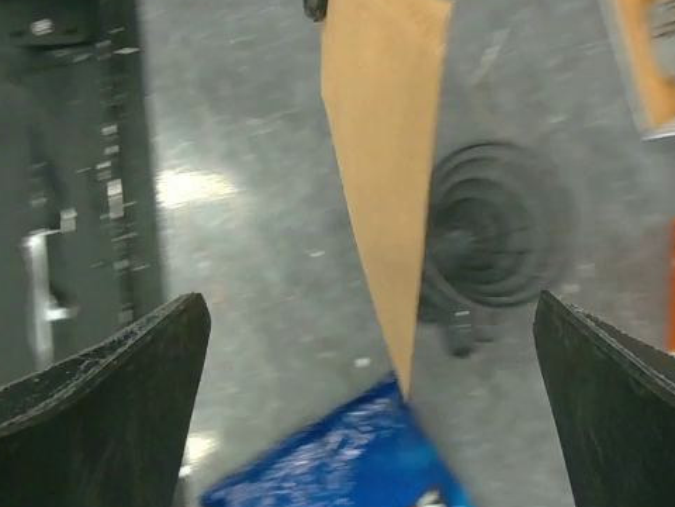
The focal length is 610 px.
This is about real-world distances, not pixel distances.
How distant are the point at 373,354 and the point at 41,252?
27.9 centimetres

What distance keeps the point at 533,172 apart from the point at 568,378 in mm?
280

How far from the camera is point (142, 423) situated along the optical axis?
4.41 inches

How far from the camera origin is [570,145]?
0.561m

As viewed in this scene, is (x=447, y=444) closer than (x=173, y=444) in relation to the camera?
No

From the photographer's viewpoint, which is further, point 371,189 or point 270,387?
point 270,387

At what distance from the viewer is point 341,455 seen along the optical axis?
0.459 m

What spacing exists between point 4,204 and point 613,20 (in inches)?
22.92

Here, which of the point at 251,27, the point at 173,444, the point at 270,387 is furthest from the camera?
the point at 251,27

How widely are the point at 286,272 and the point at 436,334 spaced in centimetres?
14.0

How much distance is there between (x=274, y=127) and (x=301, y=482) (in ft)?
0.954

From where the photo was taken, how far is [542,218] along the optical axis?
1.272 ft

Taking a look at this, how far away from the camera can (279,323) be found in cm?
51.1

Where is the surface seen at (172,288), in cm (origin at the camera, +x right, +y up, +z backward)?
(-13.4, -2.8, -50.6)

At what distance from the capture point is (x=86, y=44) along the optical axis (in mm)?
521

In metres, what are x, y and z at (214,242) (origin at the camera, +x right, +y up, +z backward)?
(-0.101, 0.009, -0.514)

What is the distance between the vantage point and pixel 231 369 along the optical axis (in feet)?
1.647

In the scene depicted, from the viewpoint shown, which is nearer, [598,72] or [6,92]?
[6,92]

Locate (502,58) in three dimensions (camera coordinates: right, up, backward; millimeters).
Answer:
(159, 186, -565)

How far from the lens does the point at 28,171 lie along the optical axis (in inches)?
19.74

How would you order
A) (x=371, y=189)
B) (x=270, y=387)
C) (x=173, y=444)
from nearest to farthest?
(x=173, y=444)
(x=371, y=189)
(x=270, y=387)

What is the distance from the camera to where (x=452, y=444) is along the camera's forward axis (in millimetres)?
513

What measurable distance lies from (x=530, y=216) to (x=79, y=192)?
35.6 cm
